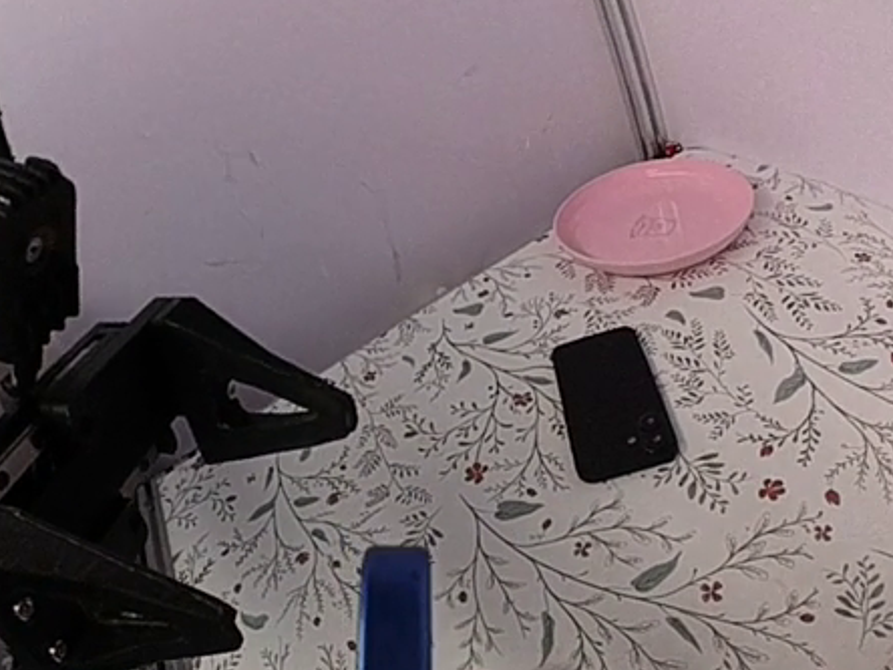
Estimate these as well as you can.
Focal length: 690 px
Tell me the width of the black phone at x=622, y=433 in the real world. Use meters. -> Approximately 0.070 m.
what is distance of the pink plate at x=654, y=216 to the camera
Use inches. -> Approximately 24.9 in.
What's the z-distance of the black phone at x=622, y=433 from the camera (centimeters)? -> Approximately 44.9 cm.
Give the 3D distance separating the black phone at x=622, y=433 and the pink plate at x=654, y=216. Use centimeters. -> Approximately 29.3 cm.
